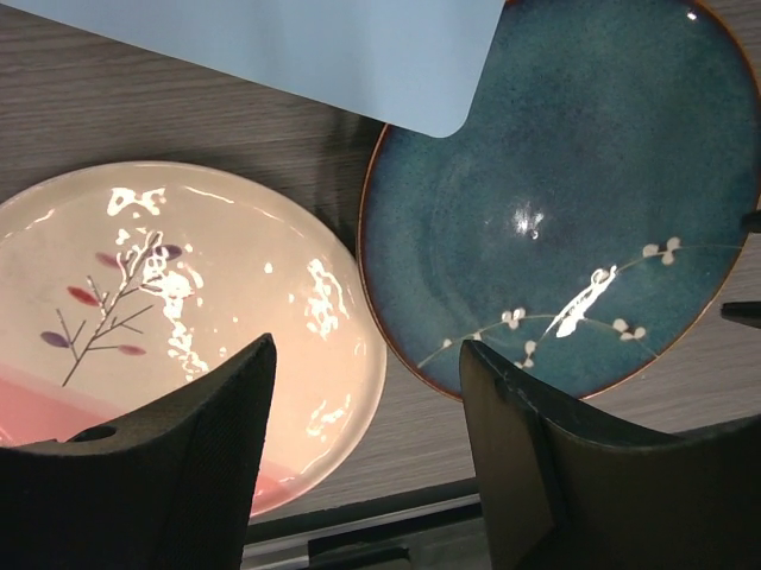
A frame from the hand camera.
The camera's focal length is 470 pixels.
Suppose the image were accidentally flipped left-to-right. On which side of centre would the teal plate located at column 564, row 232 then be, right or left?
A) right
B) left
Answer: B
A vertical line starts at the photo's centre and slides sideways. To cross the pink-and-cream plate located at column 144, row 270 before reaching a side edge, which way should it slide, left or right?
A) right
B) left
Answer: B
If someone blew on the teal plate located at column 564, row 232 from the side facing the middle of the photo, which way would it drift in the image, left or right?
A) right
B) left
Answer: A
